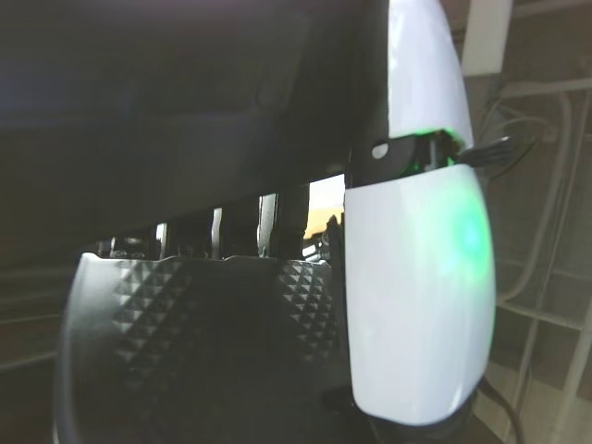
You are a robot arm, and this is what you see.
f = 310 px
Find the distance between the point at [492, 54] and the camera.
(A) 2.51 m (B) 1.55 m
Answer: (B)
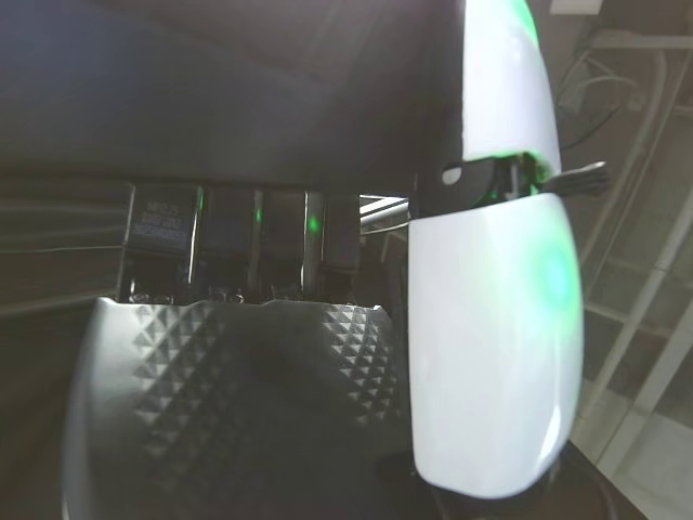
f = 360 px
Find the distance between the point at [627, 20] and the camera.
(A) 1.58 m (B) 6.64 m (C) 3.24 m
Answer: (A)
